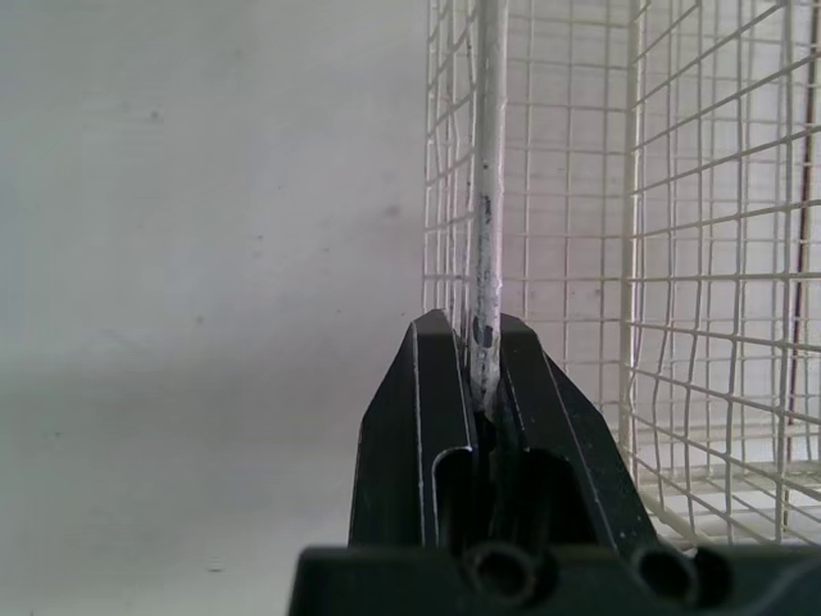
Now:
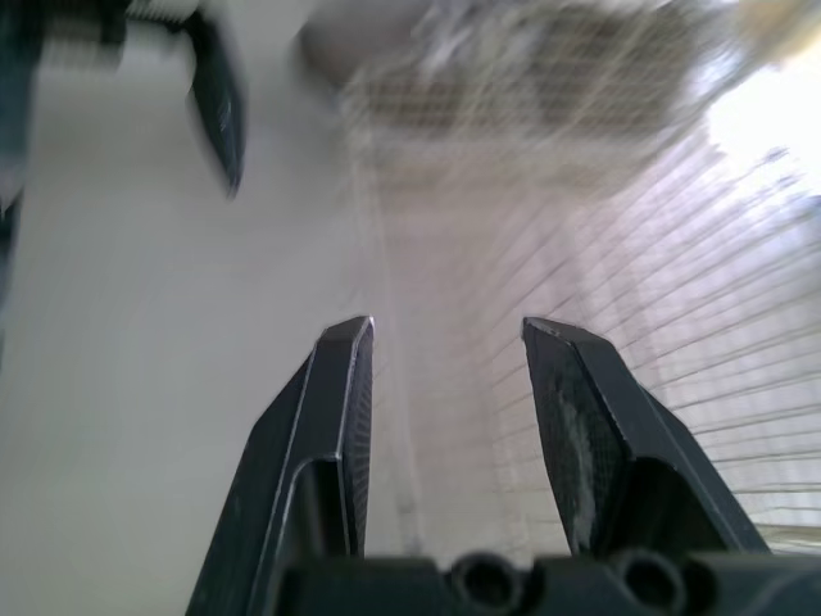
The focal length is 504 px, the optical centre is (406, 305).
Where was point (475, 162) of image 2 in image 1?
out of view
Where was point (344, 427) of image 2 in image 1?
on the gripper
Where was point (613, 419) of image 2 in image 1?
on the gripper
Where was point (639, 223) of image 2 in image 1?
out of view
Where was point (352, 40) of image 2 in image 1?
out of view
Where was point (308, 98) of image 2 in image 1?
out of view
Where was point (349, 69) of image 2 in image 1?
out of view
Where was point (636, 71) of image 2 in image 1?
out of view
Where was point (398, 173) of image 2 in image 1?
out of view
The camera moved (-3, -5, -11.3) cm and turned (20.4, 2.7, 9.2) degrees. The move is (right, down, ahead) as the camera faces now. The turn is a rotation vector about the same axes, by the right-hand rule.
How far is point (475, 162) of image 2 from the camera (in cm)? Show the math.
Match in image 1: out of view, so can't triangulate
Estimated depth ≈ 34.7 cm
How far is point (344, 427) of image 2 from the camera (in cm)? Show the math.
Match in image 1: it moves with the camera, so can't triangulate
Estimated depth ≈ 6.5 cm
